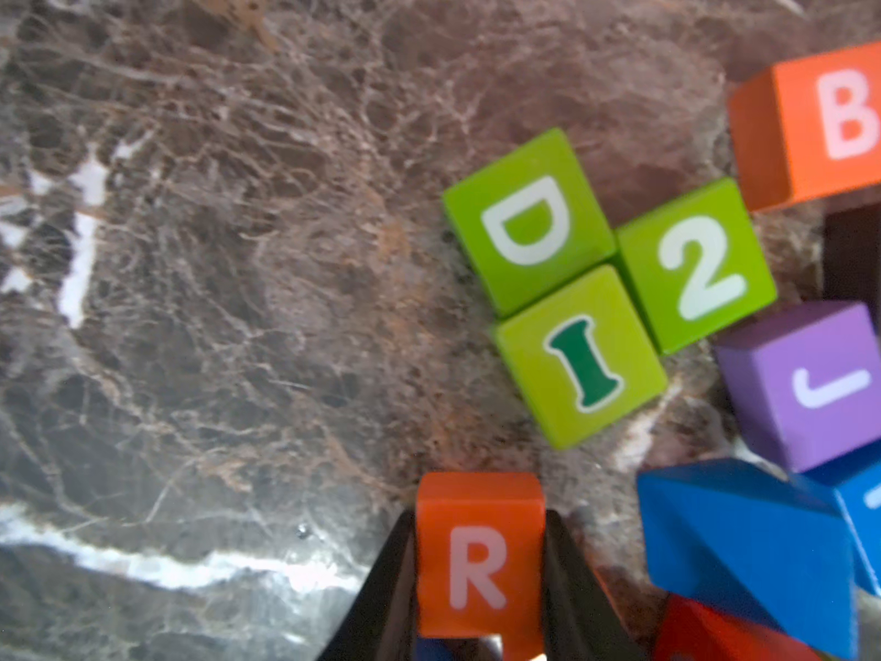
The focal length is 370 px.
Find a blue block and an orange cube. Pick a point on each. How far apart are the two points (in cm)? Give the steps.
Blue block: at (746, 542), depth ≈ 8.4 cm
Orange cube: at (478, 513), depth ≈ 8.3 cm
Gap in the image plane ≈ 6.1 cm
Depth gap = 8.4 − 8.3 = 0.1 cm
Distance = √(gap in the image plane² + depth gap²) = √(6.1² + 0.1²) = 6.1 cm
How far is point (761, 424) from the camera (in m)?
0.090
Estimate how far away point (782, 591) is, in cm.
8.1
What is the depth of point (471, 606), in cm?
8.3
